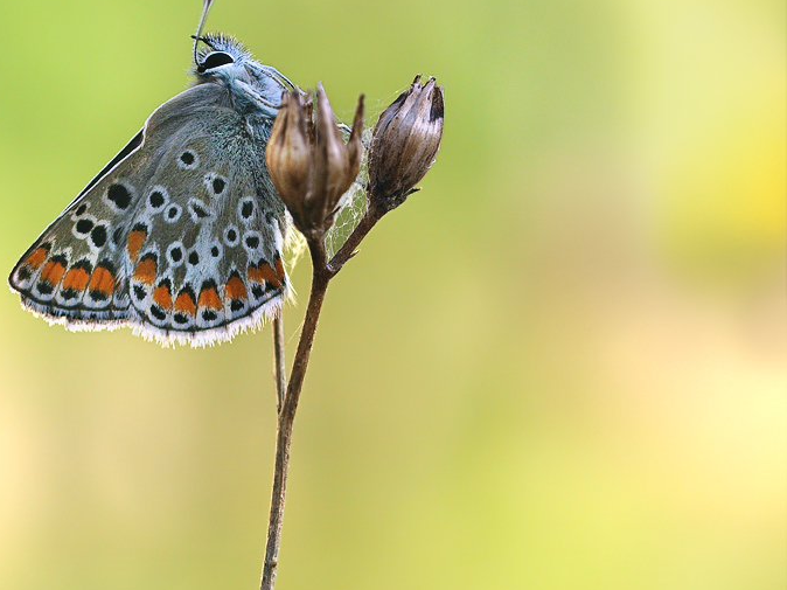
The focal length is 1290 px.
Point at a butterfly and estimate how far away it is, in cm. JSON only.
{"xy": [176, 217], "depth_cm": 8.4}
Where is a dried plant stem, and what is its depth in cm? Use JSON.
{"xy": [284, 460], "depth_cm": 6.4}
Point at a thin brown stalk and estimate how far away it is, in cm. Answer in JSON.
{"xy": [279, 359], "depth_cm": 7.3}
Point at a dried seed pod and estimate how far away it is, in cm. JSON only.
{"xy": [313, 159], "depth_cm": 6.6}
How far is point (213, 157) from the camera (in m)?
0.085
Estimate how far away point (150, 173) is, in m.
0.084
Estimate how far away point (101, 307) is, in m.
0.083
